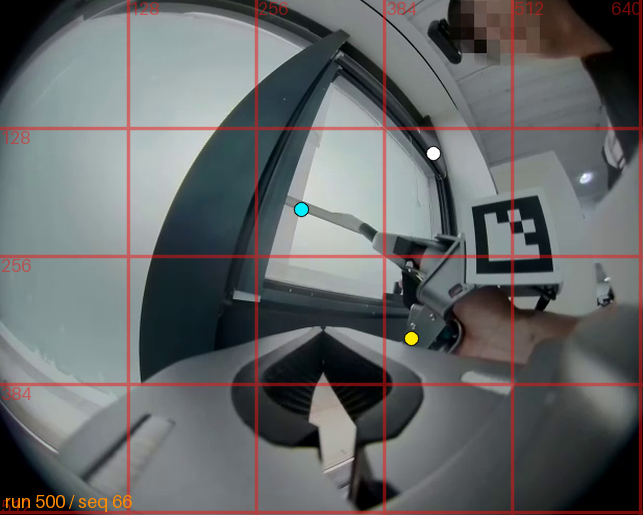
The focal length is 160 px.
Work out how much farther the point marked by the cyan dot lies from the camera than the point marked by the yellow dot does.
184 mm
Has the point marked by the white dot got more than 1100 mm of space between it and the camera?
no
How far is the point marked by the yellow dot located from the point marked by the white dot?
917 mm
